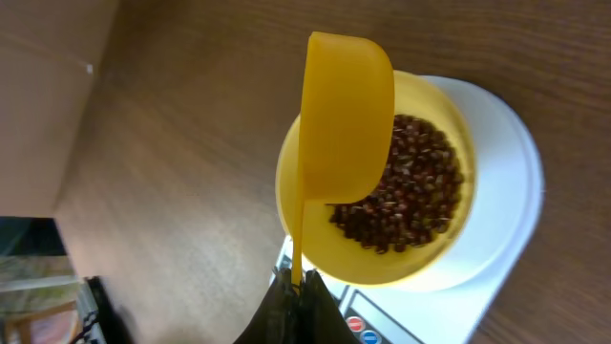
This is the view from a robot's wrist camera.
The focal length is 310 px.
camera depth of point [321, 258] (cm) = 19
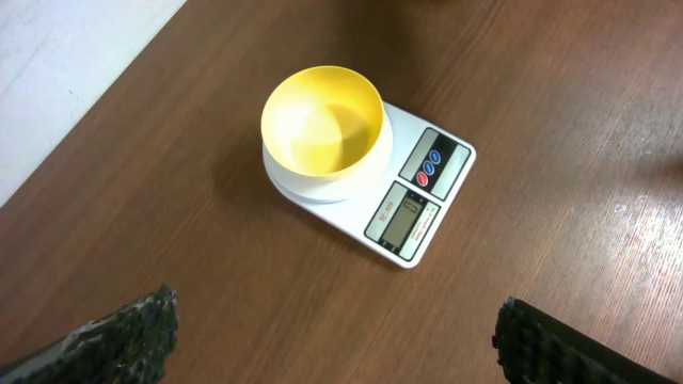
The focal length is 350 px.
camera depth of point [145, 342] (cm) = 8
